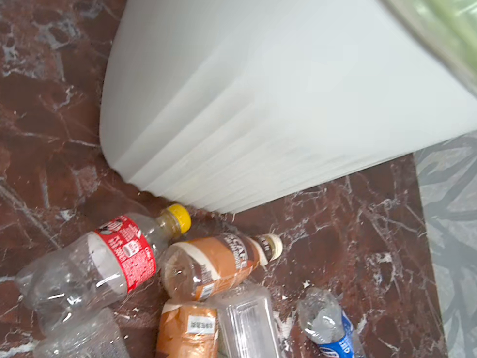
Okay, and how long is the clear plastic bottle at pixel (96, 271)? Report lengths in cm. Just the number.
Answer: 15.7
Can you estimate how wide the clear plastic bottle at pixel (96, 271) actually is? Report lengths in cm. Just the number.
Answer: 5.7
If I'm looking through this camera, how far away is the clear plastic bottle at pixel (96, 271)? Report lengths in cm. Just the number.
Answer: 26.0
